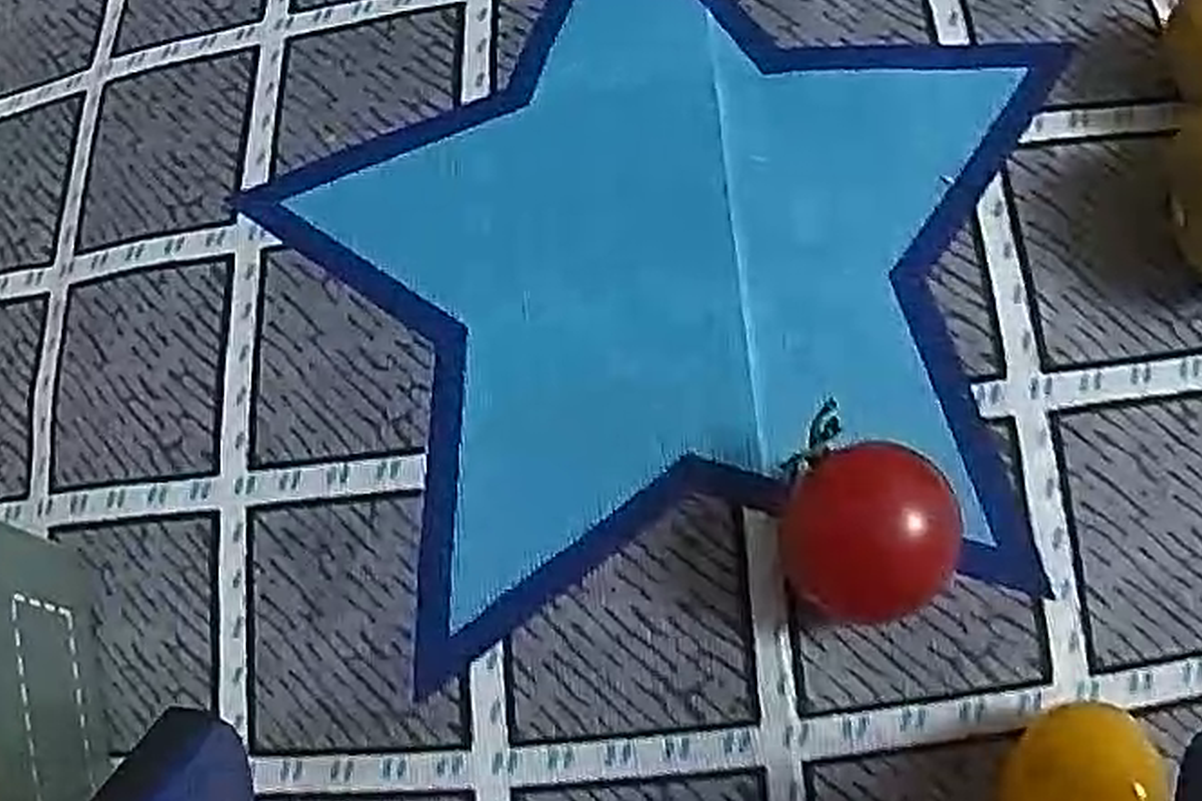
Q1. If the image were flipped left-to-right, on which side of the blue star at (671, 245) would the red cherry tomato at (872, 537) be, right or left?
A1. left

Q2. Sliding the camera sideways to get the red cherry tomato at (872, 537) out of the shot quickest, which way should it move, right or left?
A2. left

